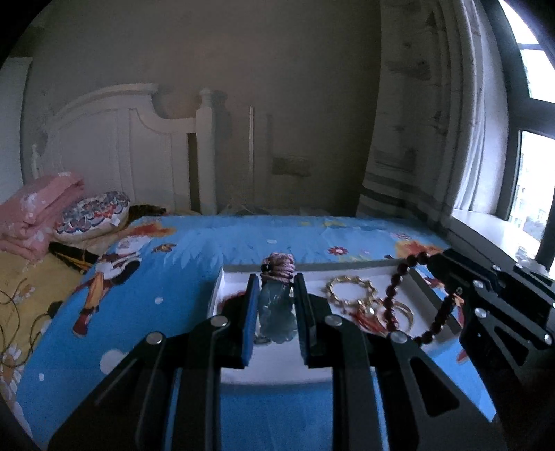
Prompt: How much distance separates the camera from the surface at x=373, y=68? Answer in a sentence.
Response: The surface at x=373, y=68 sits 74.0 centimeters from the camera.

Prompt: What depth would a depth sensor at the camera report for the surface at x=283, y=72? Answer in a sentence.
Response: The range from the camera to the surface at x=283, y=72 is 76.1 centimeters.

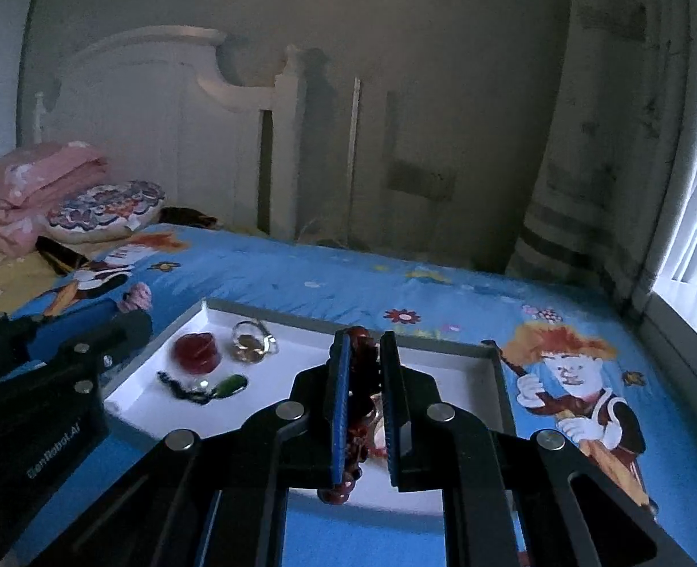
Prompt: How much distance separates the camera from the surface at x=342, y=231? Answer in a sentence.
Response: The surface at x=342, y=231 sits 99.9 centimeters from the camera.

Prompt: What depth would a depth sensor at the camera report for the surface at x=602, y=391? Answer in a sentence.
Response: The range from the camera to the surface at x=602, y=391 is 28.8 centimeters.

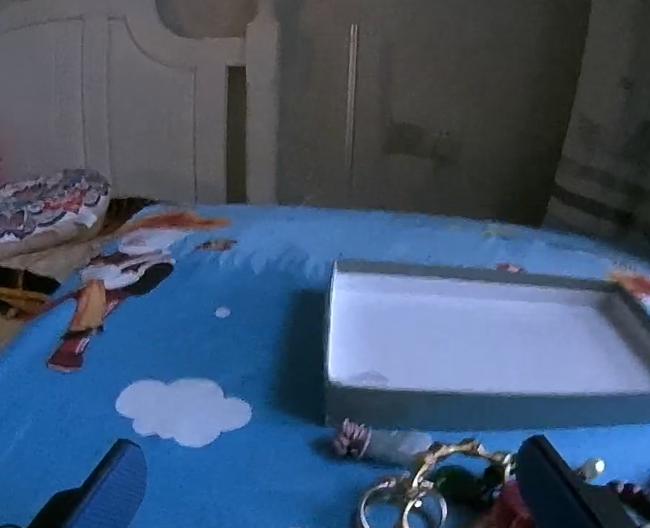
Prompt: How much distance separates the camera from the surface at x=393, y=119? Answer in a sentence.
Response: The surface at x=393, y=119 sits 102.6 centimeters from the camera.

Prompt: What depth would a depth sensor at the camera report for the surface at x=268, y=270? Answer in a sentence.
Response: The range from the camera to the surface at x=268, y=270 is 44.3 centimeters.

